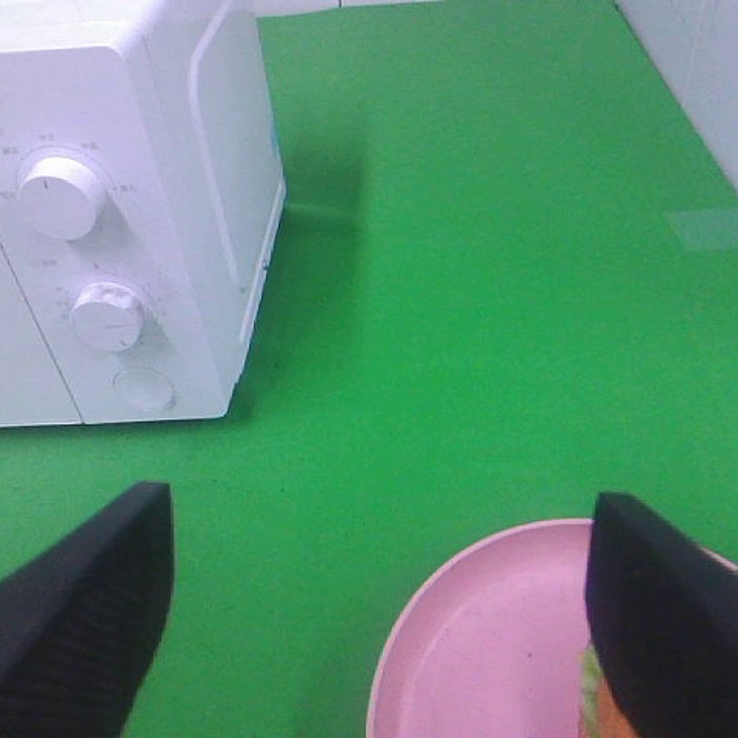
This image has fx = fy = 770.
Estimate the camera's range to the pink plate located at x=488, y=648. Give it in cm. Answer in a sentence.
The pink plate located at x=488, y=648 is at a depth of 36.8 cm.
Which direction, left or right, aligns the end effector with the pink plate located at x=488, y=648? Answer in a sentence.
The lateral correction needed for the pink plate located at x=488, y=648 is to the right.
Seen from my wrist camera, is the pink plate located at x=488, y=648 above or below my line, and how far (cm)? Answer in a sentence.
In the wrist camera image, the vertical offset of the pink plate located at x=488, y=648 from the gripper's pointing line is 19.6 cm down.
